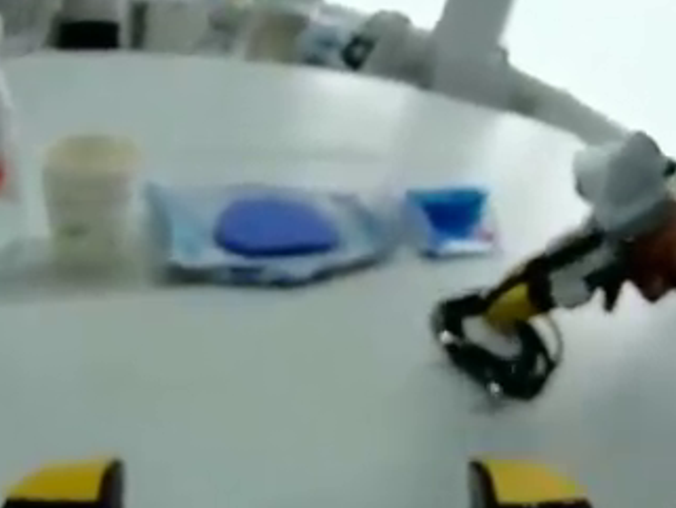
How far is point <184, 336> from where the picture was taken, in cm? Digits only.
26
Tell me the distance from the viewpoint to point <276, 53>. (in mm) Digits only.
3052
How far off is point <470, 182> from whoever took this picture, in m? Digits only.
0.68
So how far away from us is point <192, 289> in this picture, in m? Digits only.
0.30
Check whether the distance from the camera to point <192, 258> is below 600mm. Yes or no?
yes
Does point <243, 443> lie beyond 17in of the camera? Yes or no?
no
